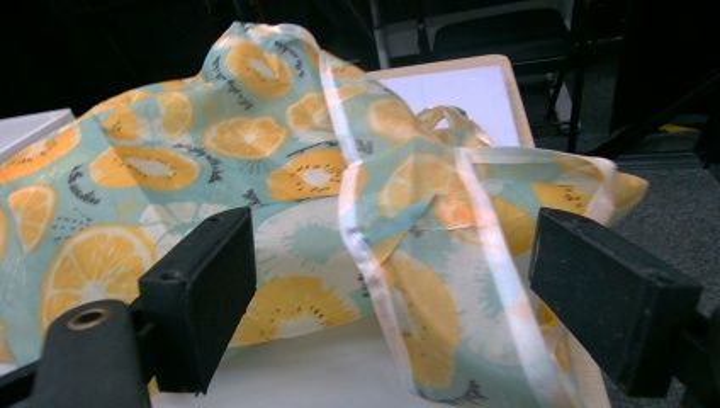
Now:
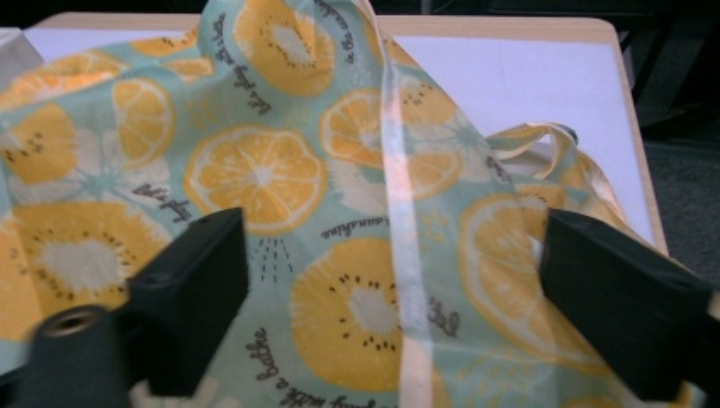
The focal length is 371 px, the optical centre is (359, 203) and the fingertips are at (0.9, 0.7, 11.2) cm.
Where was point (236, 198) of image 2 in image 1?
[234, 147]
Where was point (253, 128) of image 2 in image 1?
[242, 117]
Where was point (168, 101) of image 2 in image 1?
[189, 100]
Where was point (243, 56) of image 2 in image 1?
[232, 75]
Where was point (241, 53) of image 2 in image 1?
[231, 73]
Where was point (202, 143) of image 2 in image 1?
[211, 125]
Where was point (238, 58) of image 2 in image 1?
[229, 76]
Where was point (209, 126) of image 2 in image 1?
[214, 116]
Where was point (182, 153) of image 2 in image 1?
[199, 130]
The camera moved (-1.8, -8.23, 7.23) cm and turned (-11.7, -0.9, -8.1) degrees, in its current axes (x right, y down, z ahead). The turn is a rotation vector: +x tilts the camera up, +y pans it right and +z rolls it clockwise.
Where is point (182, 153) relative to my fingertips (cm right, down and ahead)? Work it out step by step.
Match in image 1: (199, 130)
Lens distortion: small
With the camera's turn undone = (199, 130) rotated by (11.7, 0.9, 8.1) degrees = (213, 24)
Parallax in y = 24 - 153 = -129 px
Pixels from centre = 24 - 203 = -179 px
Depth = (focal length × move down - pixels from centre × move ahead) / parallax = (371 × (-8.23) - (-179) × 7.23) / (-129) = (-3053.33 - (-1294.17)) / (-129) = -1759.16 / (-129) = 13.6 cm
Right of the camera = (x - centre x) × depth / focal length = (182 - 359) × 13.6 / 371 = -6.5 cm
Down from the camera = (y - centre y) × depth / focal length = (153 - 203) × 13.6 / 371 = -1.8 cm
Offset = (right, down, depth) - fingertips = (-6.5, -1.8, 13.6) - (0.9, 0.7, 11.2) = (-7.4, -2.5, 2.4) cm
Between the fingers? no
